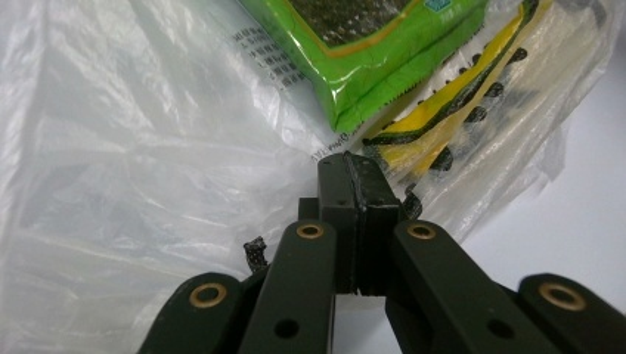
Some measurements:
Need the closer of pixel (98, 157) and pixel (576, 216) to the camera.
Pixel (98, 157).

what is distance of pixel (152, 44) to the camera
Approx. 12.0cm.

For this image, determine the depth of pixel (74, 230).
Approx. 10.4cm.

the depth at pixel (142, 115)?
Approx. 11.6cm.

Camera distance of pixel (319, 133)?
Approx. 10.7cm.

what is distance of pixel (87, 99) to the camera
Approx. 11.3cm.

